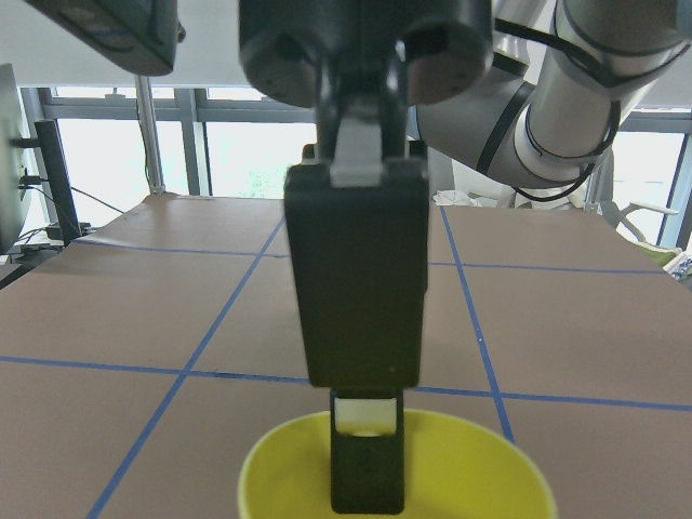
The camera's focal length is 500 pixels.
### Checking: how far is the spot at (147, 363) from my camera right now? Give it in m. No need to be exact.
0.67m

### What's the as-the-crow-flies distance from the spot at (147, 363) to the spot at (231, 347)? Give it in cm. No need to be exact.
11cm

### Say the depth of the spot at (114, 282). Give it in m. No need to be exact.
0.89m

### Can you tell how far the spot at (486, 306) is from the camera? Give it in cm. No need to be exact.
84cm

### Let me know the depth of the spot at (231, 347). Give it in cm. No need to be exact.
71cm

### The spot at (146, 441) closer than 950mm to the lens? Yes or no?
yes

